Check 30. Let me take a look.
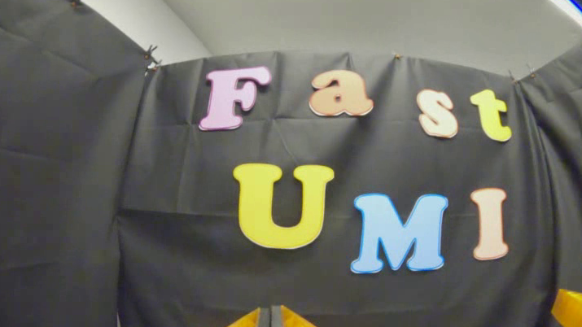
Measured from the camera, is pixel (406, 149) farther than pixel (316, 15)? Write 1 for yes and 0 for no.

0

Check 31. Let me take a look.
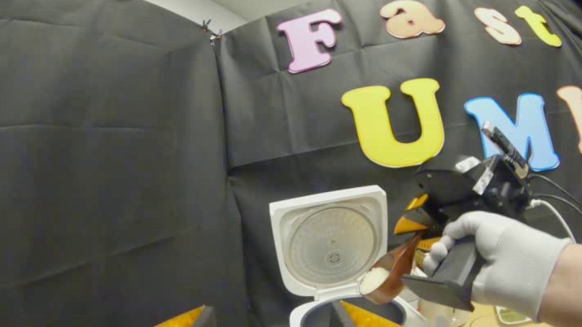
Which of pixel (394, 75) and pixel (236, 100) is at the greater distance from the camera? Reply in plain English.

I think pixel (236, 100).

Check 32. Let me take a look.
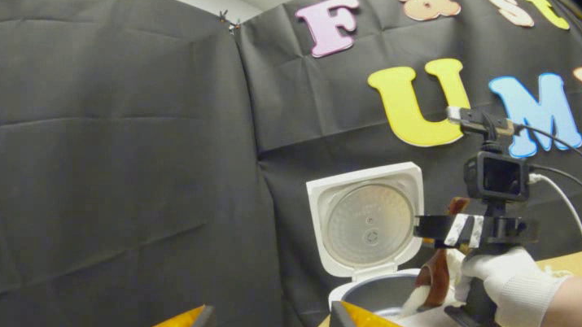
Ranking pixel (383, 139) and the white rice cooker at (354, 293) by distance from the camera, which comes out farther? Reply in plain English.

Pixel (383, 139) is the more distant one.

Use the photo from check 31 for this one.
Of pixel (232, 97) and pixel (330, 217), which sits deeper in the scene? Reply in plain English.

I think pixel (232, 97).

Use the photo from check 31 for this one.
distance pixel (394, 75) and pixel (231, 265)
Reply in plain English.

Approximately 104.2 centimeters.

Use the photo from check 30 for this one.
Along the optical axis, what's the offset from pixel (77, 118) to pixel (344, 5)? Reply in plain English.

Around 136.2 centimeters deeper.

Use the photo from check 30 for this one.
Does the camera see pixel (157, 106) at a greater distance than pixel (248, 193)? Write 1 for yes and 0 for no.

1

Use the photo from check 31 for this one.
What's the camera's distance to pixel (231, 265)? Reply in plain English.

I'd estimate 93.7 centimeters.

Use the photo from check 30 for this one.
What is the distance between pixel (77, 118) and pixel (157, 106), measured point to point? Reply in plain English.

43.2 centimeters

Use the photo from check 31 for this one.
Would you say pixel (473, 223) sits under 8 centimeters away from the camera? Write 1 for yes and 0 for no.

0

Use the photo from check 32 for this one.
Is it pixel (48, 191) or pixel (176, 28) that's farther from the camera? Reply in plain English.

Pixel (176, 28), by depth.

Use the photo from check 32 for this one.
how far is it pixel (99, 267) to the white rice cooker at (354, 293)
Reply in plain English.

About 64.8 centimeters apart.

